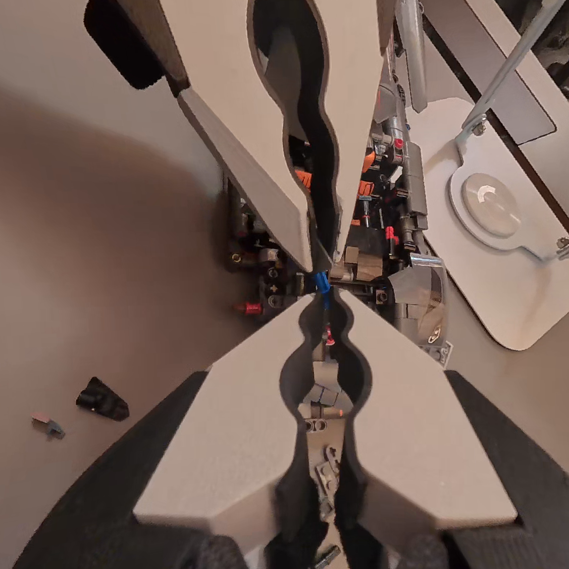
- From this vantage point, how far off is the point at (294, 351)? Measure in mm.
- Roughly 99 mm
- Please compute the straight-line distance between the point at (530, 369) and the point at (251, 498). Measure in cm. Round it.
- Roughly 30 cm
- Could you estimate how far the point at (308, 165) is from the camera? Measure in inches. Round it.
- Roughly 10 in
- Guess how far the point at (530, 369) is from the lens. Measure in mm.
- Roughly 284 mm
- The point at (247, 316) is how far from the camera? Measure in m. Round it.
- Roughly 0.23 m
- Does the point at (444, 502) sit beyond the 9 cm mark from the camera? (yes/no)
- No
